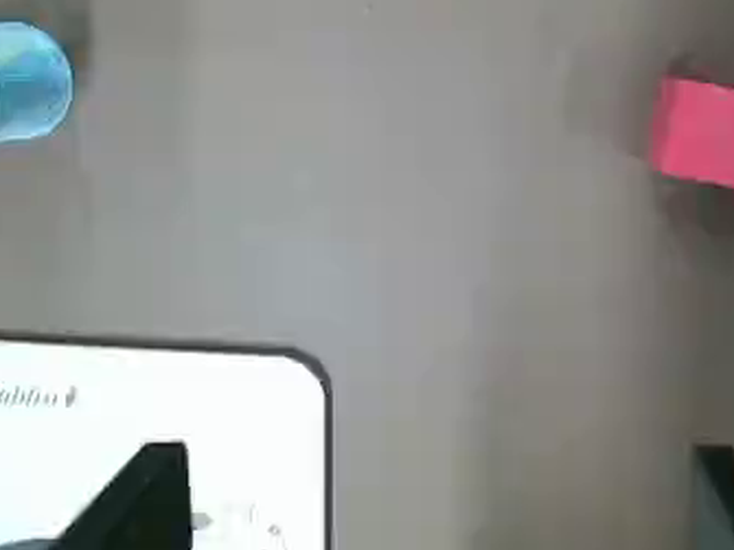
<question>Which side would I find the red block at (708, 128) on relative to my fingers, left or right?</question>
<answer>Right, that's it.</answer>
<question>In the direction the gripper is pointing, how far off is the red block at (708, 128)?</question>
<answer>385 mm along the approach axis.</answer>
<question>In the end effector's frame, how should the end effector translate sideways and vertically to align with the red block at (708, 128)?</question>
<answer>You'd move 138 mm right and 37 mm up.</answer>
